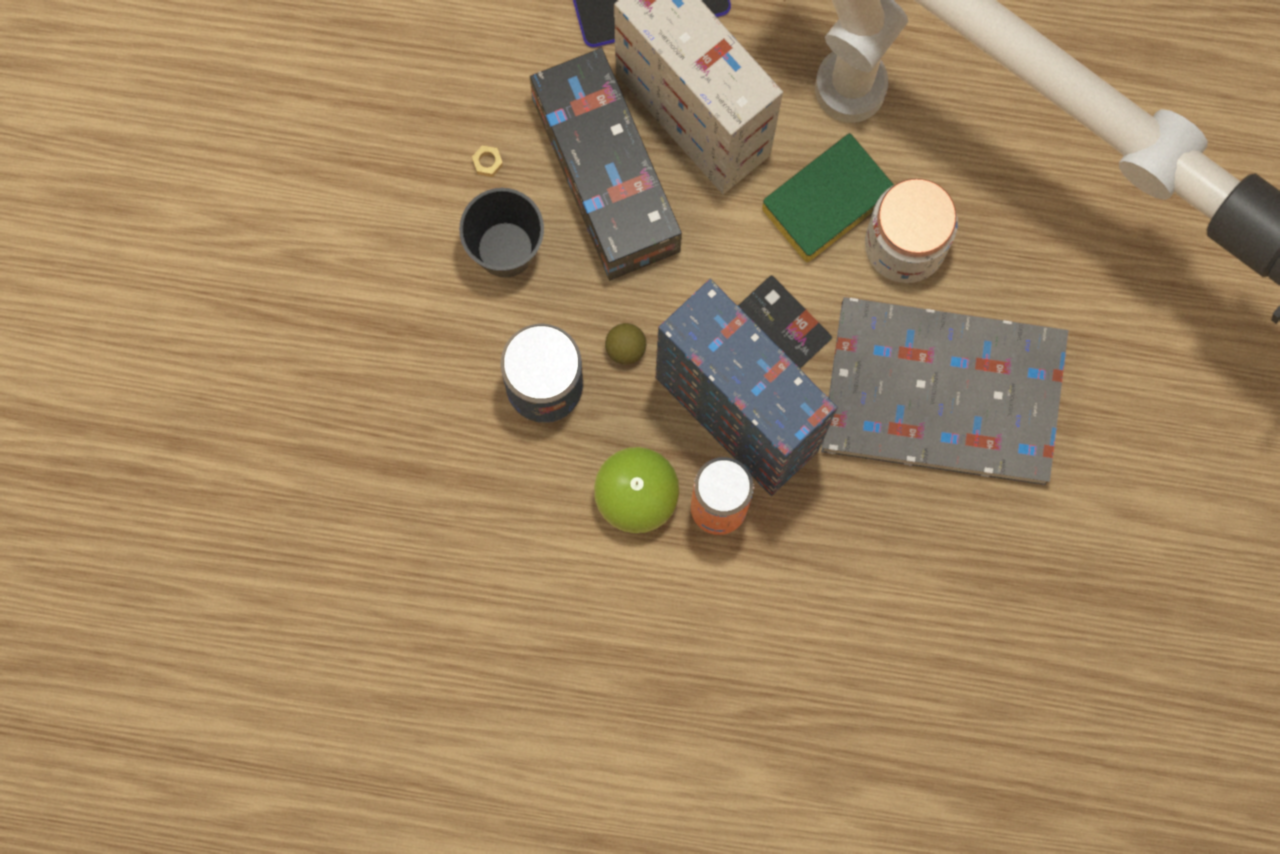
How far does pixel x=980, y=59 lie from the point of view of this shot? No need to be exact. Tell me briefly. 2.5 m from the camera.
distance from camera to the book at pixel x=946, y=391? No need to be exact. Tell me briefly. That's 2.5 m.
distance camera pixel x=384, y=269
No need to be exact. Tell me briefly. Close to 2.5 m.
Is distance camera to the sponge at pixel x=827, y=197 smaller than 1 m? No
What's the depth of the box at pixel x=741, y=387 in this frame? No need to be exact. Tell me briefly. Around 2.3 m.
